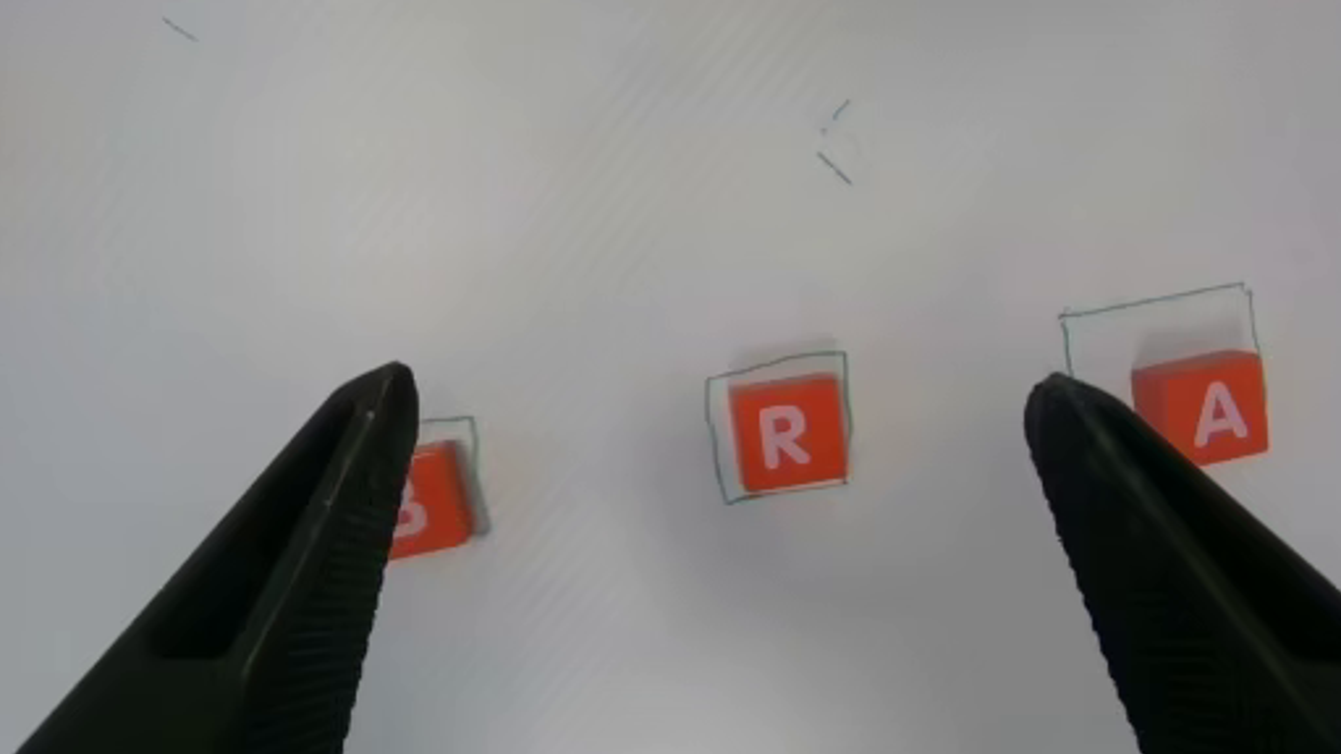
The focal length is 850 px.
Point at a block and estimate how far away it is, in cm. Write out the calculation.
Position in the image: (1198, 394)
Edges: (1193, 359), (1213, 462)
Span in the image = √((1213 - 1193)² + (462 - 359)²) = 105 px
Real span ≈ 3.0 cm
Distance = focal length · real span / span in the image = 850 · 3.0 / 105 = 24.3 cm
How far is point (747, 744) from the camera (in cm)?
26.8
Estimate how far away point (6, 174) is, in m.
0.238
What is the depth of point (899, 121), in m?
0.237
